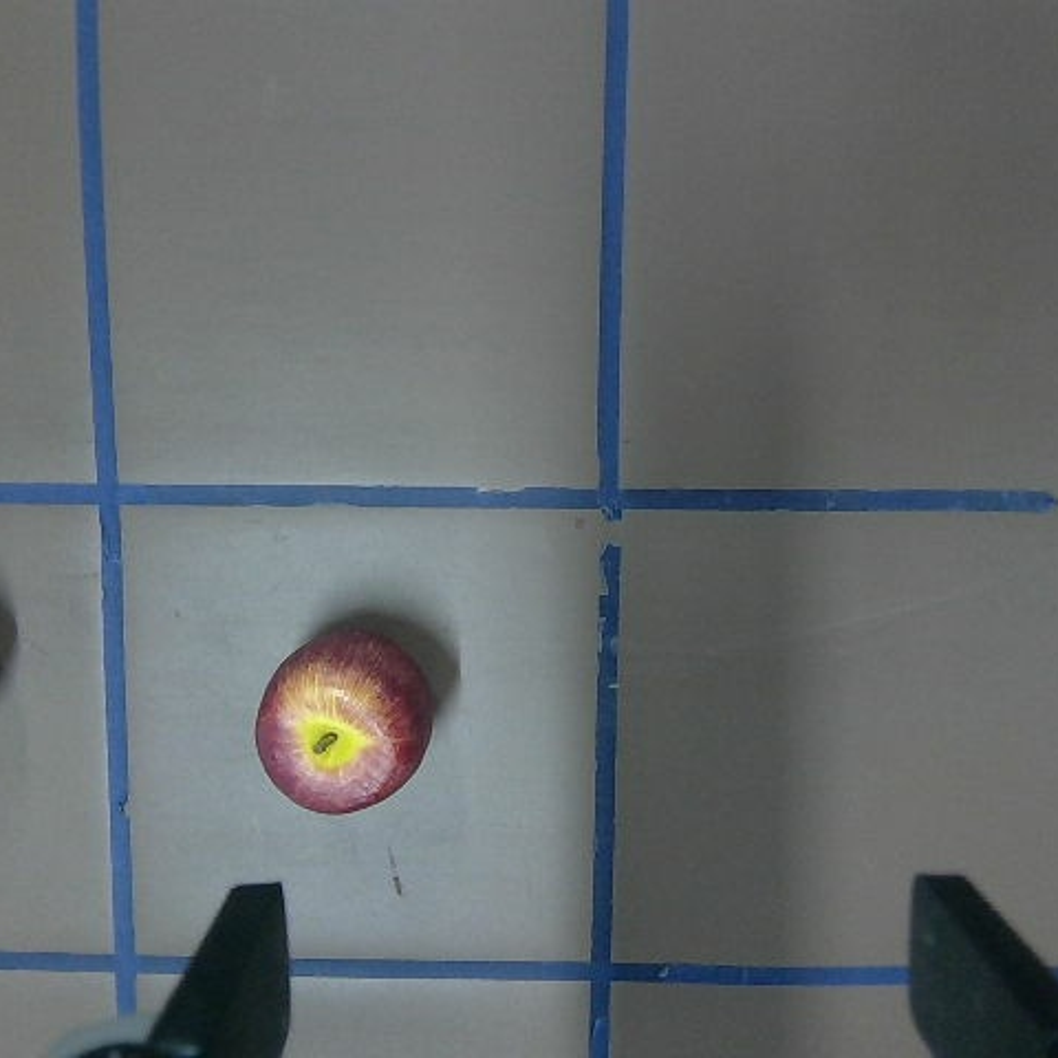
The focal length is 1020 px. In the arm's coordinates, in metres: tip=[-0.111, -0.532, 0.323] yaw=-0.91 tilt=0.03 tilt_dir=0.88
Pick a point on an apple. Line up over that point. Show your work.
Apple: pixel (347, 704)
Spot straight below the gripper: (549, 596)
Gap right in the picture ~ -0.090 m
Gap up in the picture ~ -0.038 m
Picture right, in the arm's axes = (cos(yaw), sin(yaw)) = (cos(-0.91), sin(-0.91)) = (0.614, -0.790)
Picture up, in the arm's axes = (-sin(yaw), cos(yaw)) = (0.790, 0.614)
Move = gap right * picture right + gap up * picture up = -0.090 * (0.614, -0.790) + (-0.038) * (0.790, 0.614) = (-0.085, 0.048) m
Goal = tip + move = (-0.111, -0.532) + (-0.085, 0.048) = (-0.196, -0.484) m
Length of the move = sqrt((-0.085)**2 + 0.048**2) = 0.098 m
Lined up already (within 0.02 m)? 0.098 >= 0.02, so no
